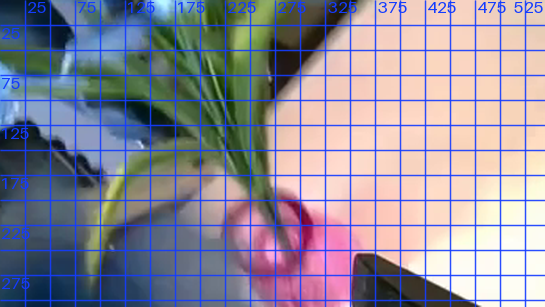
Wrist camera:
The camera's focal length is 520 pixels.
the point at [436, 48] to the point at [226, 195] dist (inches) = 6.4
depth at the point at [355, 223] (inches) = 12.6
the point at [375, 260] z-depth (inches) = 4.0
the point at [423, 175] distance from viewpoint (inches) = 12.5
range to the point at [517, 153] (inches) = 12.1
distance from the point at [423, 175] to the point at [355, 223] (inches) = 1.9
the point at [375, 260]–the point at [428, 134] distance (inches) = 9.4
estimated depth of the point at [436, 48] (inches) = 13.6
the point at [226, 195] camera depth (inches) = 13.7
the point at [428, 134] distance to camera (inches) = 12.8
